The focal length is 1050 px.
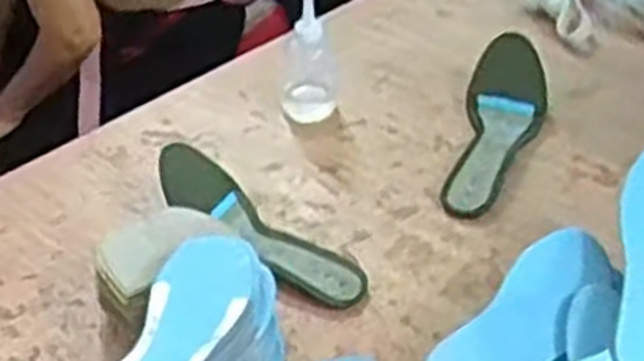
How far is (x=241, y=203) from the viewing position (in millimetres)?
1126

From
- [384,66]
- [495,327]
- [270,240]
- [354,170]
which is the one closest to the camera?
[495,327]

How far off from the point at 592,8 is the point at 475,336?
2.184ft

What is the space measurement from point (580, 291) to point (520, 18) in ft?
1.78

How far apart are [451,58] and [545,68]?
0.12 m

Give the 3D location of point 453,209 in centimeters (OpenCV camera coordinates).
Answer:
(13.7, 3.2, 114.1)

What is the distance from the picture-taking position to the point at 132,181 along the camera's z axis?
1179mm

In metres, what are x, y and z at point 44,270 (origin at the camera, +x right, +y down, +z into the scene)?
(-0.291, 0.094, 1.079)

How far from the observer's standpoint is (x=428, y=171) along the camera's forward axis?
118.8 centimetres

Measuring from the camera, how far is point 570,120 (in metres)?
1.27

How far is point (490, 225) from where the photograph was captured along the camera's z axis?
3.670 ft

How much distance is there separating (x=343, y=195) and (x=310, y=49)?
185mm

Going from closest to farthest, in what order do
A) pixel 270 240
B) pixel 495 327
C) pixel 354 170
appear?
1. pixel 495 327
2. pixel 270 240
3. pixel 354 170

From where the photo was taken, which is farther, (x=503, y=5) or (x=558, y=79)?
(x=503, y=5)

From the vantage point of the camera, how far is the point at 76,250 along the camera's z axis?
3.594 ft

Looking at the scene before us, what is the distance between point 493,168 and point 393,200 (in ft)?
0.36

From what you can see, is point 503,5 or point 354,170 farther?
point 503,5

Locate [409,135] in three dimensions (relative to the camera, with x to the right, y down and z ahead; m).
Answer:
(0.099, -0.051, 1.242)

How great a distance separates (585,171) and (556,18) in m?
0.27

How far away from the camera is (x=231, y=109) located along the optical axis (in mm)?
1280

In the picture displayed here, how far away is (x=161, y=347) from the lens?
83.8cm

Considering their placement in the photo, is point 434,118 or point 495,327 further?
point 434,118

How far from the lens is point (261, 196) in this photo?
1150 millimetres
